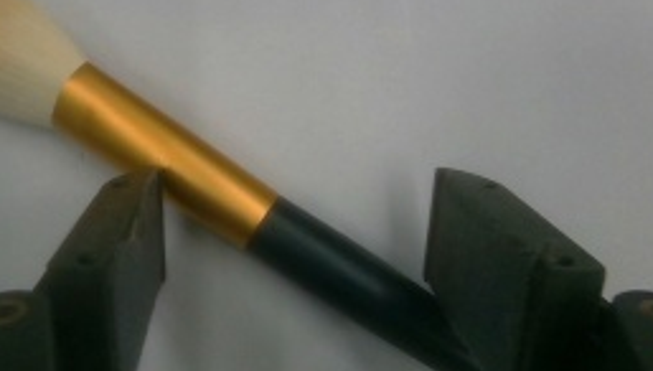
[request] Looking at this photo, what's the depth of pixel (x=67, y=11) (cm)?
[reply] Roughly 11.5 centimeters from the viewpoint.
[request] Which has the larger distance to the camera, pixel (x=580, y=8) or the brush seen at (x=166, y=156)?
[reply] That's pixel (x=580, y=8).
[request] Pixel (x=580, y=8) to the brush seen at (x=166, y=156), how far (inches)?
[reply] 4.0 inches or so.
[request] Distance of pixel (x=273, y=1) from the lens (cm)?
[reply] It's 12.4 centimeters away.
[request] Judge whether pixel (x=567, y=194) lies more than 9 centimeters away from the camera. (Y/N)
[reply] Y
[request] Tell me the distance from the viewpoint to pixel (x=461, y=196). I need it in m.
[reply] That's 0.085 meters.
